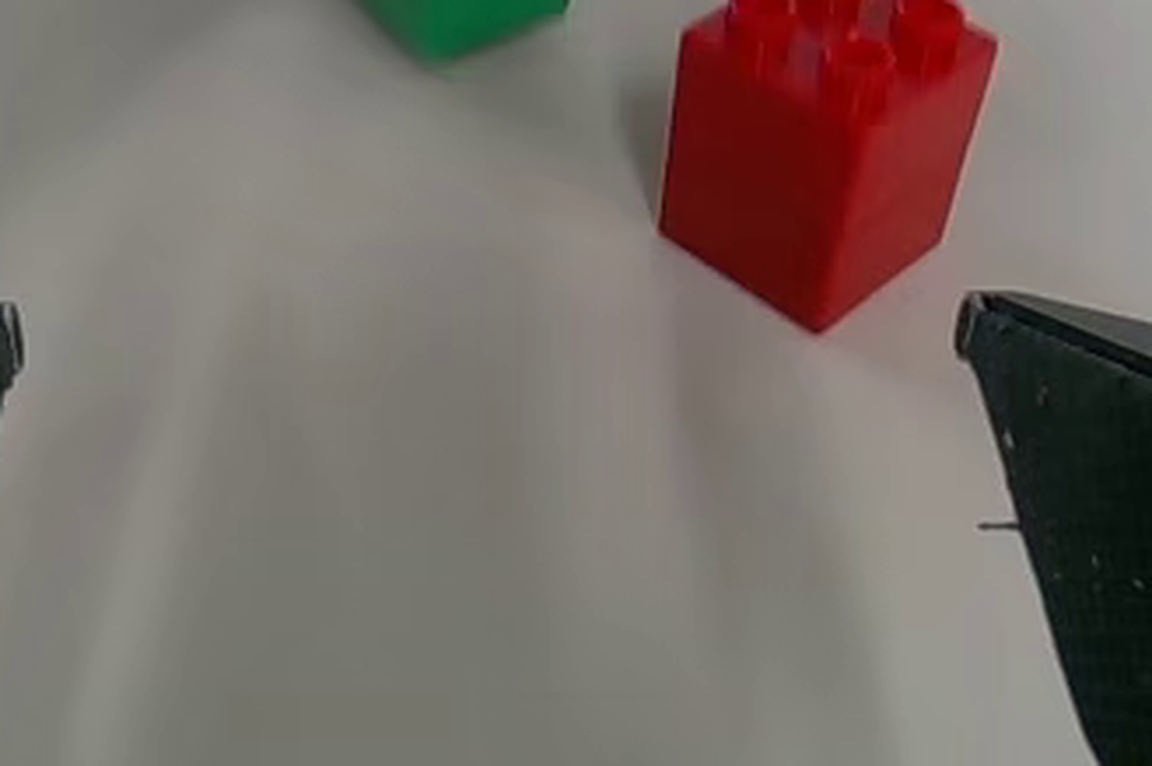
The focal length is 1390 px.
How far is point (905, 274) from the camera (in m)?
0.204
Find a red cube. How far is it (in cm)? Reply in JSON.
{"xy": [824, 138], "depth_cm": 18.0}
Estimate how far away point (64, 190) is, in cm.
22.3
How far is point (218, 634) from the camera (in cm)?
16.1
